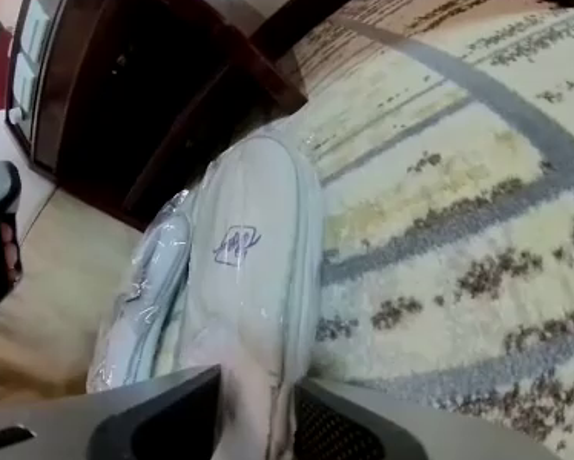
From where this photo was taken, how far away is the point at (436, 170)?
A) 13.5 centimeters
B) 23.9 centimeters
A) 13.5 centimeters
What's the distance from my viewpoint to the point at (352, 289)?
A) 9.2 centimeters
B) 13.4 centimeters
B) 13.4 centimeters
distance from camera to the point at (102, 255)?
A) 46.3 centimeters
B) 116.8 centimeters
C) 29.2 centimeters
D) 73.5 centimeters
A) 46.3 centimeters
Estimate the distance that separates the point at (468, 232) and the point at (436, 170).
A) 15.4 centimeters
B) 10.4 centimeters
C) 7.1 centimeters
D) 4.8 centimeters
D) 4.8 centimeters
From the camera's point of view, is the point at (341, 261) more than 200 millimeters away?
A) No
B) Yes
A) No
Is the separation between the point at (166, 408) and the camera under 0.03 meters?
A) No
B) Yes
A) No
